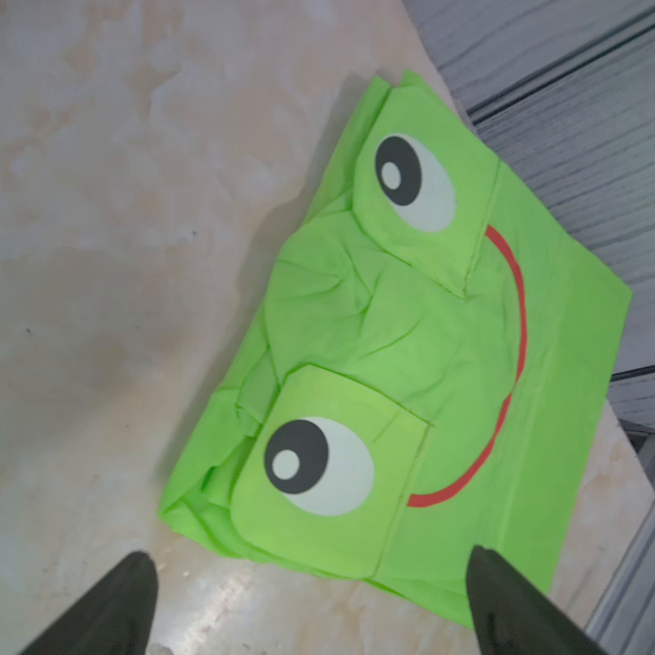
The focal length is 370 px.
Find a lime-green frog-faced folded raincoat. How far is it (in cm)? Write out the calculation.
Pixel: (409, 339)
Endpoints: (336, 579), (530, 190)
Span in pixels = √((530 − 336)² + (579 − 190)²) = 435 px
Real span ≈ 23.0 cm
Distance from the camera = focal length × real span ÷ span in pixels = 370 × 23.0 ÷ 435 = 19.6 cm
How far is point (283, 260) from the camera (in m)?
0.163
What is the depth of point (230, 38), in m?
0.169
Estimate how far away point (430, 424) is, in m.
0.188
